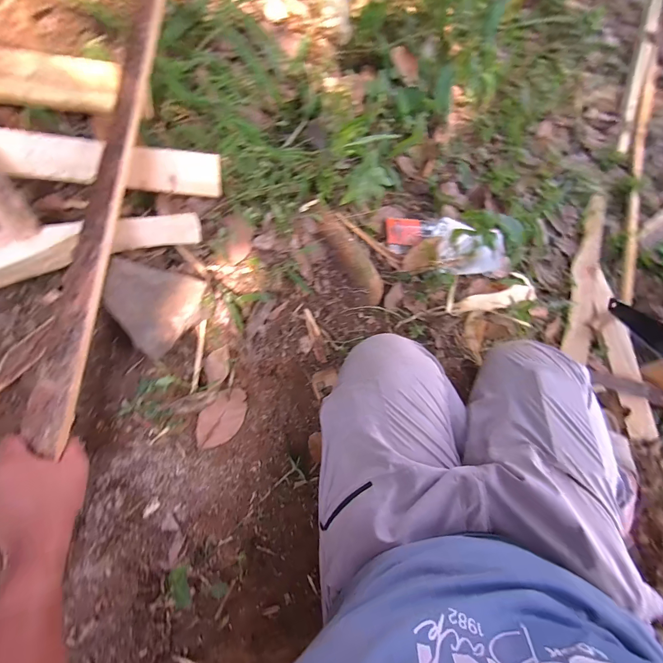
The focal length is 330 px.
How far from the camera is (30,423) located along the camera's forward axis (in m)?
0.390

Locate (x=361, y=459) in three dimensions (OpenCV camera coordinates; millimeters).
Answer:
(44, 189, 483)

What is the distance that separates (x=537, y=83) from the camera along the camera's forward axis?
125.6 cm

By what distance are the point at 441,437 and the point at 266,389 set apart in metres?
0.299

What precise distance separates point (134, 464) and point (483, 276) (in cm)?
85.4

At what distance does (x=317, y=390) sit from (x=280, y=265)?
0.252 meters

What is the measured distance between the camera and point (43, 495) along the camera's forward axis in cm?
35.4

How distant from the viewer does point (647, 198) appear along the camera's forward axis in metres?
1.178

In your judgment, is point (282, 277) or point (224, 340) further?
point (282, 277)

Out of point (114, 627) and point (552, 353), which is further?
point (552, 353)

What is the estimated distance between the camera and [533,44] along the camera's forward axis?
1.203m

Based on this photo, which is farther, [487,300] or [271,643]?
[487,300]

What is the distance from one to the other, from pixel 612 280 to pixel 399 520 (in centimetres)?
106.8

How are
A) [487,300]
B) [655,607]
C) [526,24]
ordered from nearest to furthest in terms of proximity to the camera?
[655,607], [487,300], [526,24]

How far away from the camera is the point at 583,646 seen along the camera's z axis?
24.2 centimetres

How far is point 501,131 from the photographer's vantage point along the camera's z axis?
103.7 centimetres

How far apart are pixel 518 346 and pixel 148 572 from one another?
68.4 cm

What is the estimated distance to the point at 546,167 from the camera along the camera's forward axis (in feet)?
3.796

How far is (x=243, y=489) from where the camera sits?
526mm

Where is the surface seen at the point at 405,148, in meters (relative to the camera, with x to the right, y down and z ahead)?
(0.181, -0.449, 0.832)

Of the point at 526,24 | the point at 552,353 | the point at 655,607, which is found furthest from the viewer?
the point at 526,24

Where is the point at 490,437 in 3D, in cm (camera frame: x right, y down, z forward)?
(24.5, 16.4, 51.4)
